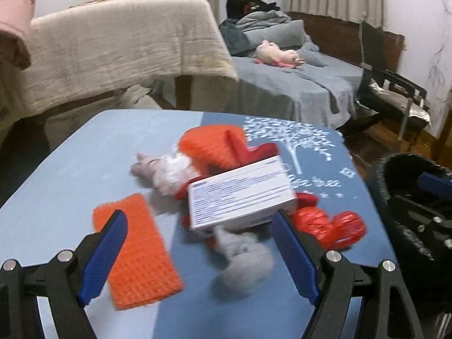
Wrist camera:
Jaw opening for the white box? Measure in m.
0.060 meters, roughly.
how long is the white box actually, not in the image
Measure in m.
Looks like 0.101 meters.
